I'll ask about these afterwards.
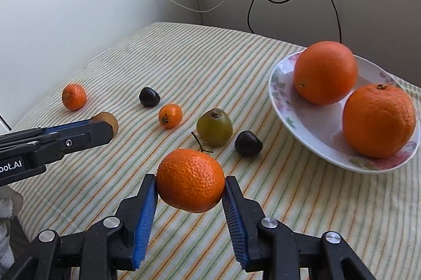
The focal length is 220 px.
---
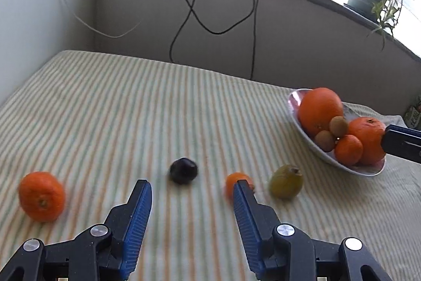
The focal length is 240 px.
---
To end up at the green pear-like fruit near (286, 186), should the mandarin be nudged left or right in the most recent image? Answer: Right.
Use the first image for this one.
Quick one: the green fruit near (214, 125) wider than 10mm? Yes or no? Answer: Yes.
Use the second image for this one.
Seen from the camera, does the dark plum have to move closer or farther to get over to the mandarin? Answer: Closer.
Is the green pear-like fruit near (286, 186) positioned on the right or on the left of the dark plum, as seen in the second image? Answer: Right.
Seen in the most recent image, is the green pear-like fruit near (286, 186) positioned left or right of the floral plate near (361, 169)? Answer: Left.
